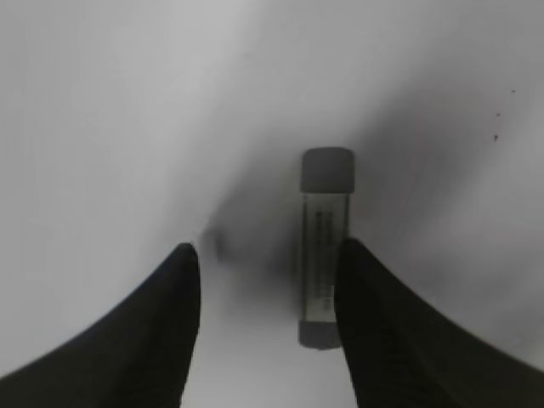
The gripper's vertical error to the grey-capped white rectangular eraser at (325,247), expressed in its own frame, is 1 centimeter up.
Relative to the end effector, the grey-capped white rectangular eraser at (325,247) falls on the right.
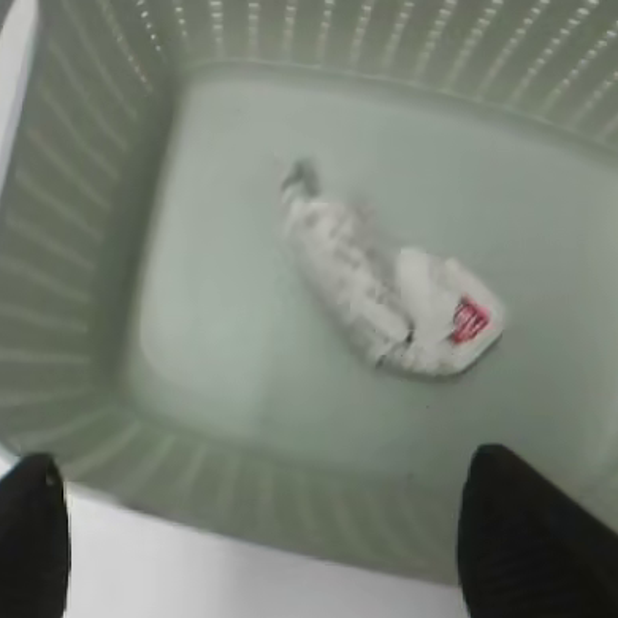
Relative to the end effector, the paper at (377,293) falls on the right.
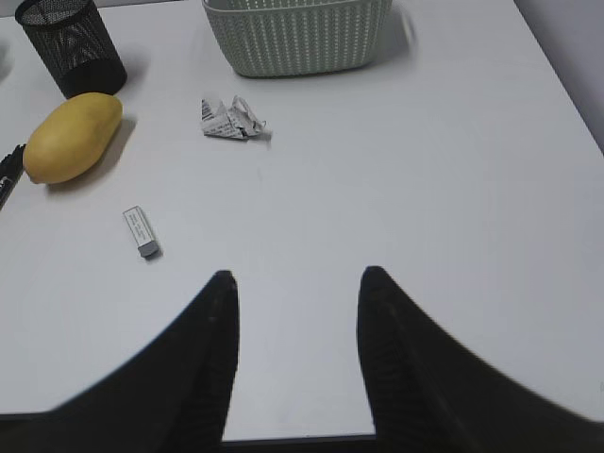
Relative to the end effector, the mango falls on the left.
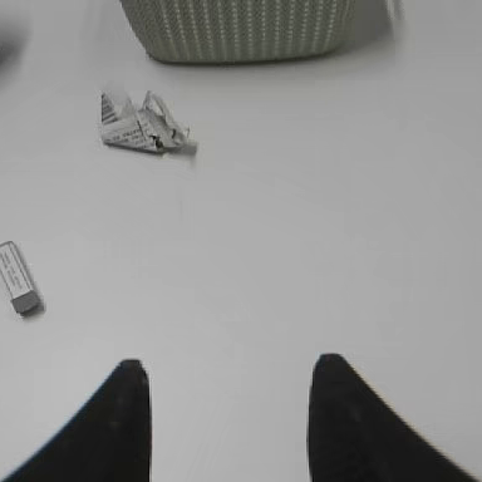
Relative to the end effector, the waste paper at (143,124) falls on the left.
